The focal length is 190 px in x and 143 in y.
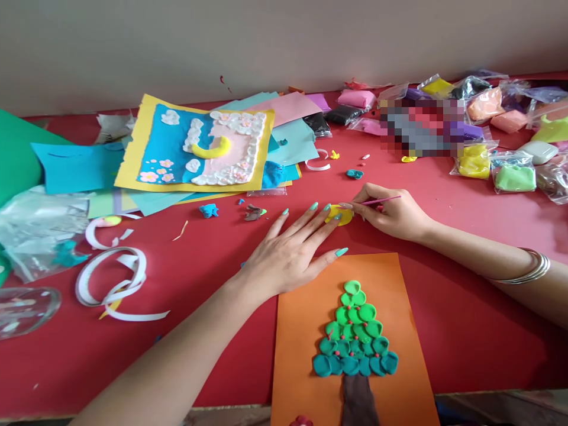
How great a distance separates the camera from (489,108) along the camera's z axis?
0.242 m

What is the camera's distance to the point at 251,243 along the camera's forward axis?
0.274 meters

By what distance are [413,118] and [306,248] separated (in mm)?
338

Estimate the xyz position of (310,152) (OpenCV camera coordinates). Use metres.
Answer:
(0.046, -0.134, 0.315)

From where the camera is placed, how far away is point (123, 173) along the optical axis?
36.3 cm

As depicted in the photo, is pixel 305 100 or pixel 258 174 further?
pixel 305 100

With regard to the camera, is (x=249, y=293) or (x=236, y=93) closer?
(x=249, y=293)

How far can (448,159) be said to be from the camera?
0.244m

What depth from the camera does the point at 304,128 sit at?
13.52 inches

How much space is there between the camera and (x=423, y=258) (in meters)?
0.195

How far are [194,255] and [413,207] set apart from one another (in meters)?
0.292

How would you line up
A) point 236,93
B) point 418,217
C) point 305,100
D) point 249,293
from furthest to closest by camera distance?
point 236,93 > point 305,100 > point 249,293 > point 418,217

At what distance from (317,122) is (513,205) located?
0.361m

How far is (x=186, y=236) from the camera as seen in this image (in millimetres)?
317

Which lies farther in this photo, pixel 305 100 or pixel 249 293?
pixel 305 100

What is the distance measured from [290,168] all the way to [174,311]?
29.0 cm

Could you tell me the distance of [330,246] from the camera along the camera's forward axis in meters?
0.234

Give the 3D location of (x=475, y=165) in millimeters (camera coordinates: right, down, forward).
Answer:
(279, -95, 214)

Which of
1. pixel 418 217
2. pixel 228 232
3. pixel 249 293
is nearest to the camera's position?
pixel 418 217

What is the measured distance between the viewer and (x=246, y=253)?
0.268m

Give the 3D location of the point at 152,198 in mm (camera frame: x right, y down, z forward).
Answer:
(-201, -30, 372)

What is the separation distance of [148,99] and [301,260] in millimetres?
419

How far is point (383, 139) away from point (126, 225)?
458mm
